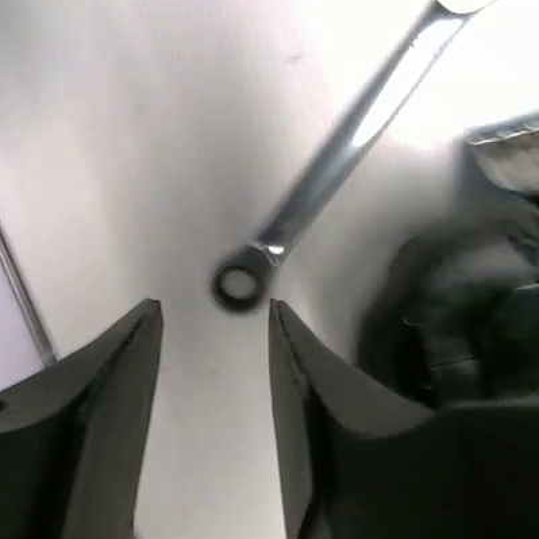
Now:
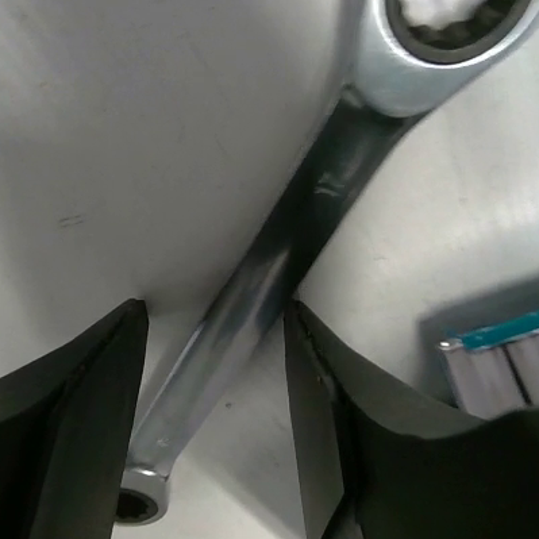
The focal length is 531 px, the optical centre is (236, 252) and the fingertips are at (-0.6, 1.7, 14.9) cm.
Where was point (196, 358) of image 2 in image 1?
[331, 148]
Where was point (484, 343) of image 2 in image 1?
[501, 141]
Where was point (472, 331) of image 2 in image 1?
[494, 132]
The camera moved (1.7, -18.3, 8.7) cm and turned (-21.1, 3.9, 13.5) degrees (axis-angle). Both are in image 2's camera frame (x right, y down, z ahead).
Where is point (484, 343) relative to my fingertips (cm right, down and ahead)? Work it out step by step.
In image 1: (501, 141)
Lens distortion: small
With the camera's turn undone = (501, 141) rotated by (21.1, -3.9, -13.5) degrees = (439, -151)
Shift in y = -151 - 343 = -494 px
Pixels from centre = -151 - 252 = -403 px
Depth = (focal length · move down - pixels from centre · move ahead) / shift = (531 · (-18.3) - (-403) · 8.7) / (-494) = (-9717.3 - (-3506.1)) / (-494) = -6211.2 / (-494) = 12.6 cm
Right of the camera = (x - centre x) · depth / focal length = (484 - 236) · 12.6 / 531 = 5.9 cm
Down from the camera = (y - centre y) · depth / focal length = (343 - 252) · 12.6 / 531 = 2.2 cm
From the fingertips = (right, down, depth) - fingertips = (5.9, 2.2, 12.6) - (-0.6, 1.7, 14.9) = (6.5, 0.5, -2.3) cm
Between the fingers? no
